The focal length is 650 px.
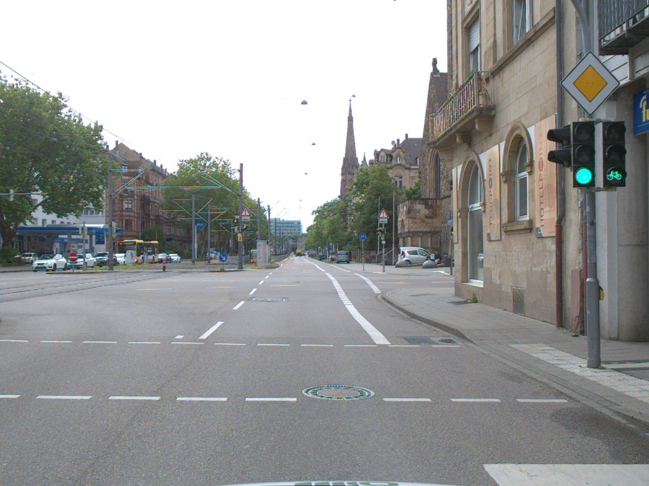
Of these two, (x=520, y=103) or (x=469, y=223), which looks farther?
(x=469, y=223)

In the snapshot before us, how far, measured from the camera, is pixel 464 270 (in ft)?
64.5

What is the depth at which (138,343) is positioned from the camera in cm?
1042

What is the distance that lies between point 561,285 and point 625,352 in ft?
8.55

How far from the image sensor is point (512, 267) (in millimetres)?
15067

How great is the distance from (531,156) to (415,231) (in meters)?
57.4

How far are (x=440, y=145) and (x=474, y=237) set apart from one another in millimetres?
3146

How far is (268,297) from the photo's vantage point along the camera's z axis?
72.1 feet

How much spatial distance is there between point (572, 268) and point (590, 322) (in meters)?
1.09

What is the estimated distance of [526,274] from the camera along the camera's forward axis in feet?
46.5

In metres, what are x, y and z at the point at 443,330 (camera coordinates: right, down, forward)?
(2.33, 1.64, 12.93)

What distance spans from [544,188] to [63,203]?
68579mm

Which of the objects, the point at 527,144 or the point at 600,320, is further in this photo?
the point at 527,144

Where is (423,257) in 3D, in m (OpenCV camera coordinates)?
(9.47, 1.33, 62.83)

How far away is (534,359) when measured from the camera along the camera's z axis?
9270 mm

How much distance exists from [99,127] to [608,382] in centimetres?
7779

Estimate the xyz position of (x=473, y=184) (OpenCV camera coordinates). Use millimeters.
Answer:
(4429, -1644, 19531)

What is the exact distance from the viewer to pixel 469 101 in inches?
663

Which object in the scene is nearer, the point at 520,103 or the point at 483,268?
the point at 520,103

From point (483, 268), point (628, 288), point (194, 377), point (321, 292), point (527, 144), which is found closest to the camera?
point (194, 377)

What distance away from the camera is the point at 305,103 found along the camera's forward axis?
116 feet

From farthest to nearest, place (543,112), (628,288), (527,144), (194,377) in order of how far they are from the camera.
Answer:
(527,144) > (543,112) > (628,288) > (194,377)

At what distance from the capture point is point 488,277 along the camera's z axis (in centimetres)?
1699
